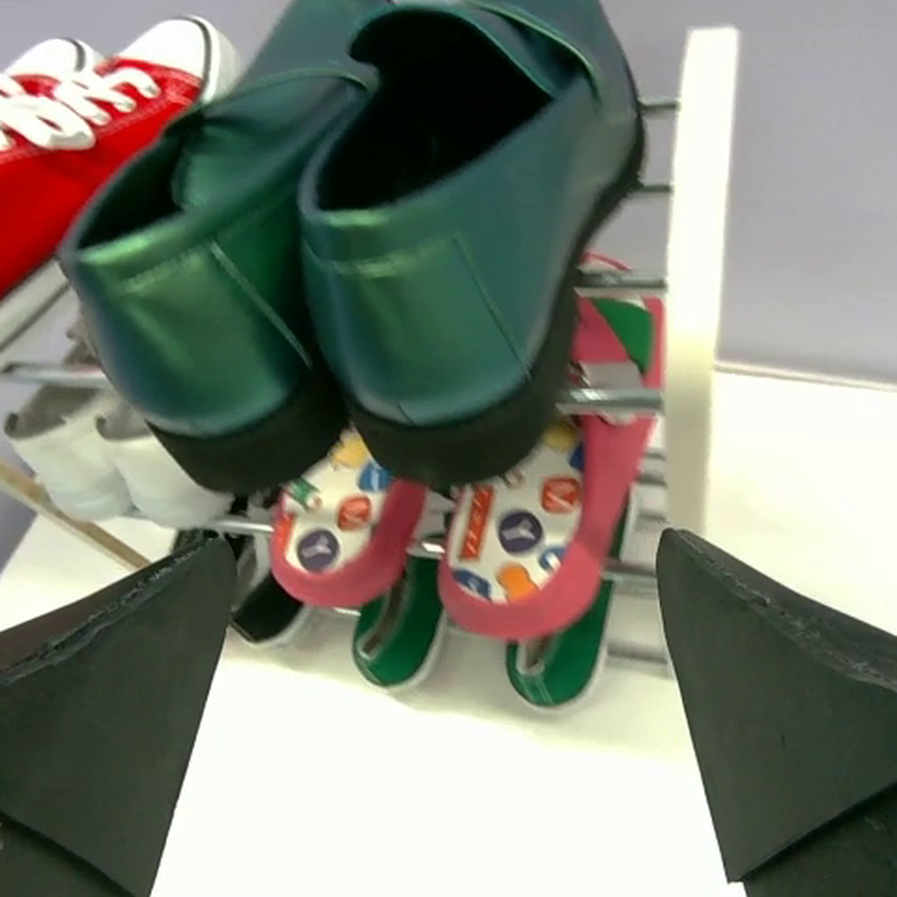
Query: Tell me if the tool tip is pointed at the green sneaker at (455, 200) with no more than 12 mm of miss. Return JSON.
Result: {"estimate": false}
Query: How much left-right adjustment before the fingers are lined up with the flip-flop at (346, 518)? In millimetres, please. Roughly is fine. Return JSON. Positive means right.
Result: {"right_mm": -62}
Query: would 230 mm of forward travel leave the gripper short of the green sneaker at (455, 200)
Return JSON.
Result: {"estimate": false}
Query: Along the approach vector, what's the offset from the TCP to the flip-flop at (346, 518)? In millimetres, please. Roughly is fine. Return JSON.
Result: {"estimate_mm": 157}
